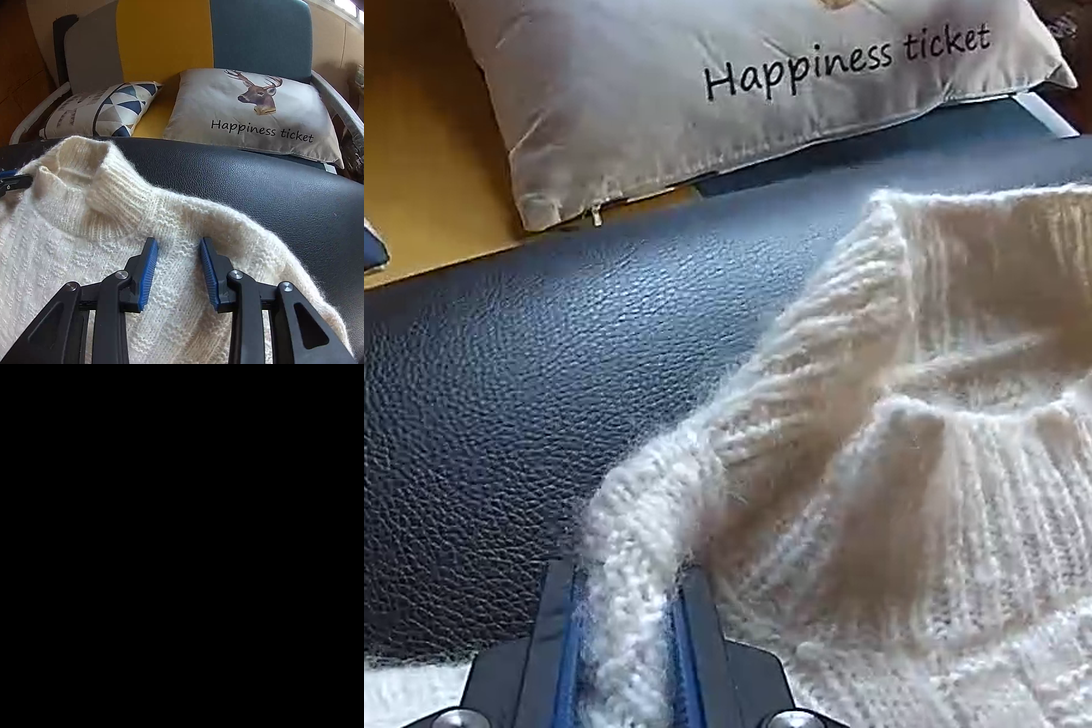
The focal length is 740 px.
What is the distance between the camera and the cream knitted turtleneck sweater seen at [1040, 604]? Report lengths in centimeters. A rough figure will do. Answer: 13 cm
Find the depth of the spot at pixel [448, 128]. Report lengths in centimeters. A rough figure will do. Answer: 47 cm
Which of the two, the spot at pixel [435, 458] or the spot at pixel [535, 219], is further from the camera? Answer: The spot at pixel [535, 219]
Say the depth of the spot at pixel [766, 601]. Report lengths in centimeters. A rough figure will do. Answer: 12 cm
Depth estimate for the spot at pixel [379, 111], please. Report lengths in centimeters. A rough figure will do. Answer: 47 cm
